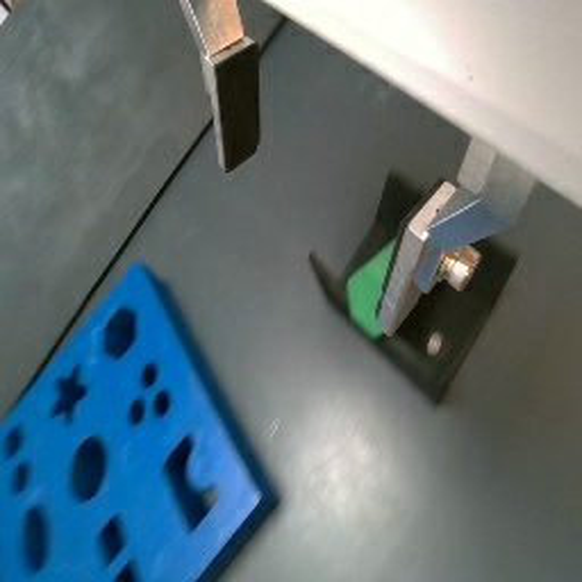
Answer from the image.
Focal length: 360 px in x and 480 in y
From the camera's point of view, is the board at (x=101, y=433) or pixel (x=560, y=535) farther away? board at (x=101, y=433)
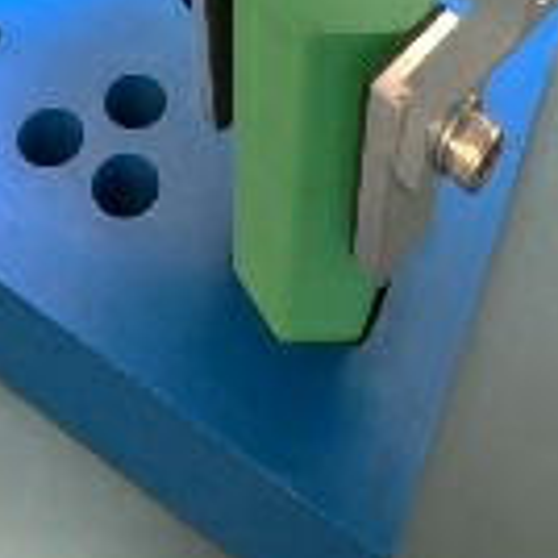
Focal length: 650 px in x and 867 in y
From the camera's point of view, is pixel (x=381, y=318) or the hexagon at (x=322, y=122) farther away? pixel (x=381, y=318)
